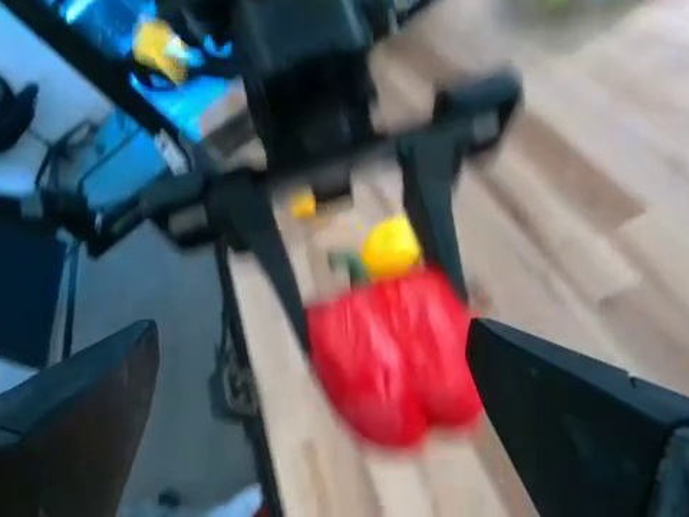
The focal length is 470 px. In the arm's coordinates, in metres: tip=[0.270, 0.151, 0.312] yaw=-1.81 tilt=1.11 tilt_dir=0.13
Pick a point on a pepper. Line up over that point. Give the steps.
Pepper: at (394, 352)
Spot straight below the gripper: (465, 441)
Gap right in the image ≈ -0.011 m
Gap up in the image ≈ 0.027 m
Image right, in the arm's axes = (cos(yaw), sin(yaw)) = (cos(-1.81), sin(-1.81)) = (-0.237, -0.972)
Image up, in the arm's axes = (-sin(yaw), cos(yaw)) = (0.972, -0.237)
Move = gap right * image right + gap up * image up = -0.011 * (-0.237, -0.972) + 0.027 * (0.972, -0.237) = (0.029, 0.004) m
Goal = tip + move = (0.270, 0.151) + (0.029, 0.004) = (0.299, 0.155) m
Length of the move = sqrt(0.029^2 + 0.004^2) = 0.029 m
Already lined up (within 0.02 m)? 0.029 >= 0.02, so no
